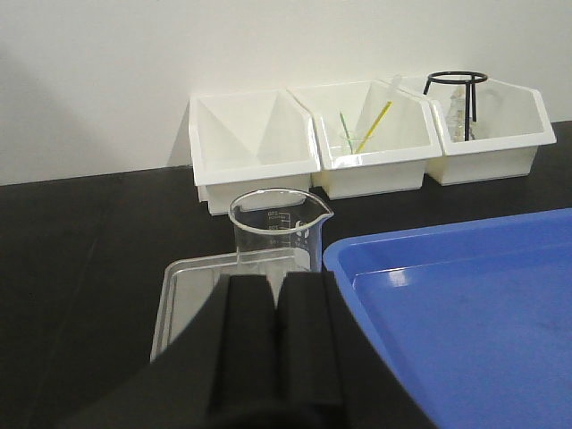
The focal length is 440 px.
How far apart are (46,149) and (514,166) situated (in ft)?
2.273

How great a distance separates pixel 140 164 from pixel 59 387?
17.95 inches

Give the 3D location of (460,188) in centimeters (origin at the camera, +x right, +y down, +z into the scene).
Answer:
(24.9, -1.0, 59.2)

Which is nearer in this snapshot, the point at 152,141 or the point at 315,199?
the point at 315,199

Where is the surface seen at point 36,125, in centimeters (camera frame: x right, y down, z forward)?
(-36.7, -10.8, 68.4)

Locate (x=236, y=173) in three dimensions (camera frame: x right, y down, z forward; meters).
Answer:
(-0.045, -0.026, 0.521)

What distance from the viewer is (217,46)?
2.231 ft

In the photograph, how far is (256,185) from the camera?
0.542 m

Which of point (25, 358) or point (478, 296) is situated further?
point (478, 296)

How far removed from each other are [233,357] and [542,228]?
0.449m

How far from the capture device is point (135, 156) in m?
0.728

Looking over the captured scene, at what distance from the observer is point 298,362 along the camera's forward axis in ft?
0.275

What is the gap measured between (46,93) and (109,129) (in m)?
0.100

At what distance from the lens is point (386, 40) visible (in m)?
0.720

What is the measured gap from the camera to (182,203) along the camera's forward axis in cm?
60.3

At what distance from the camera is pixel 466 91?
2.008 ft

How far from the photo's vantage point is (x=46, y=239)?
533mm

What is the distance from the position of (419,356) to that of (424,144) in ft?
1.034

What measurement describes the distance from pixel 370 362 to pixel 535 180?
0.616 meters

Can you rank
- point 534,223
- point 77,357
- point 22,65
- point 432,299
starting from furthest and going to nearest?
point 22,65 → point 534,223 → point 432,299 → point 77,357

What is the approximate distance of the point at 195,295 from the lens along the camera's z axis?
0.410 metres

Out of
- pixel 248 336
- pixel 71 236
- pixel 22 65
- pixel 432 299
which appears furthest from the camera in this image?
pixel 22 65

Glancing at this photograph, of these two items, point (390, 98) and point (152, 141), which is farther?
point (152, 141)
